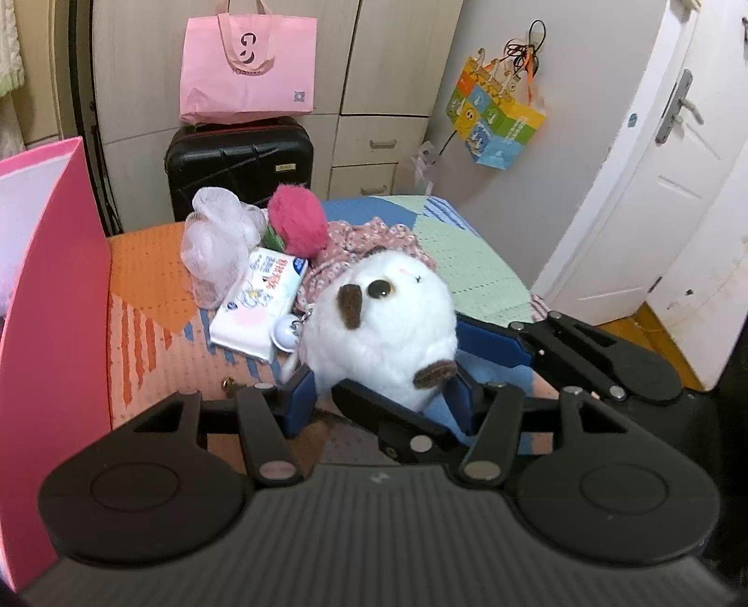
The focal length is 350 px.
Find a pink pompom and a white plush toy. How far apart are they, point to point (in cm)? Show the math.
Pink pompom: pixel (296, 221), depth ≈ 22.9 cm
White plush toy: pixel (388, 322), depth ≈ 12.8 cm
Difference across the image ≈ 8.2 cm
Depth difference = 22.9 − 12.8 = 10.1 cm
Distance = √(difference across the image² + depth difference²) = √(8.2² + 10.1²) = 13.0 cm
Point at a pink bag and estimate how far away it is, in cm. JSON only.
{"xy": [248, 66], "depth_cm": 61.6}
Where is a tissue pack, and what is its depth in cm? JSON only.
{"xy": [262, 299], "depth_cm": 20.7}
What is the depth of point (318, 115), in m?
0.91
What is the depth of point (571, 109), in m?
0.62
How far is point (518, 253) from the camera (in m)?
0.88
